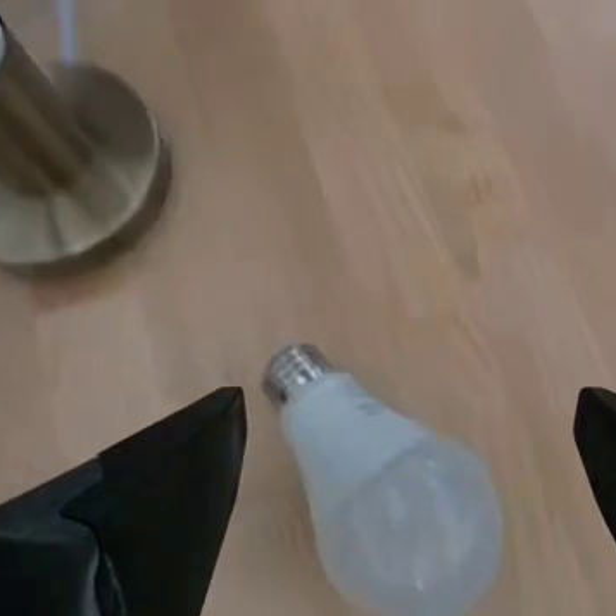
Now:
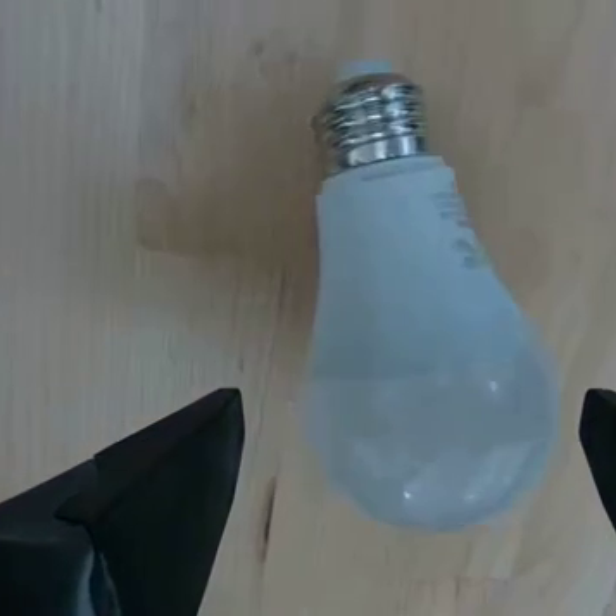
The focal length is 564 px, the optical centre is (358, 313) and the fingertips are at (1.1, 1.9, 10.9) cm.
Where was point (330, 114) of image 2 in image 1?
[269, 380]
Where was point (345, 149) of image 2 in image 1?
[282, 390]
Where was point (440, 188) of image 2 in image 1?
[339, 382]
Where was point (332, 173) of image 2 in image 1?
[281, 406]
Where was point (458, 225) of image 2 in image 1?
[358, 397]
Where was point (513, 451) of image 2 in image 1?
[464, 520]
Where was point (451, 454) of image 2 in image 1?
[426, 541]
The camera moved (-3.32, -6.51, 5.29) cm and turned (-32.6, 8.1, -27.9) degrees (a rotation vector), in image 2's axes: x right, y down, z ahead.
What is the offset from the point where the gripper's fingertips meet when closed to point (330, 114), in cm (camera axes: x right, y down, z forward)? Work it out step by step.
Same point in image 1: (269, 380)
Lens distortion: small
Without the rotation = (269, 380) rotated by (32.6, -8.1, 27.9) degrees = (231, -34)
Parallax in y = -34 − 114 = -148 px
Pixels from centre = -34 − 313 = -347 px
Depth = (focal length × move down − pixels from centre × move ahead) ÷ parallax = (564 × (-6.51) − (-347) × 5.29) ÷ (-148) = (-3671.64 − (-1835.63)) ÷ (-148) = -1836.01 ÷ (-148) = 12.4 cm
Right of the camera = (x − centre x) × depth ÷ focal length = (330 − 358) × 12.4 ÷ 564 = -0.6 cm
Down from the camera = (y − centre y) × depth ÷ focal length = (114 − 313) × 12.4 ÷ 564 = -4.4 cm
Offset = (right, down, depth) − fingertips = (-0.6, -4.4, 12.4) − (1.1, 1.9, 10.9) = (-1.7, -6.3, 1.5) cm
Between the fingers? no
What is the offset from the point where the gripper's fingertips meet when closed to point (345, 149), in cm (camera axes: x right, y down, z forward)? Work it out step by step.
Same point in image 1: (282, 390)
Lens distortion: small
Without the rotation = (282, 390) rotated by (32.6, -8.1, 27.9) degrees = (241, -14)
Parallax in y = -14 − 149 = -163 px
Pixels from centre = -14 − 313 = -327 px
Depth = (focal length × move down − pixels from centre × move ahead) ÷ parallax = (564 × (-6.51) − (-327) × 5.29) ÷ (-163) = (-3671.64 − (-1729.83)) ÷ (-163) = -1941.81 ÷ (-163) = 11.9 cm
Right of the camera = (x − centre x) × depth ÷ focal length = (345 − 358) × 11.9 ÷ 564 = -0.3 cm
Down from the camera = (y − centre y) × depth ÷ focal length = (149 − 313) × 11.9 ÷ 564 = -3.5 cm
Offset = (right, down, depth) − fingertips = (-0.3, -3.5, 11.9) − (1.1, 1.9, 10.9) = (-1.4, -5.4, 1.0) cm
Between the fingers? no
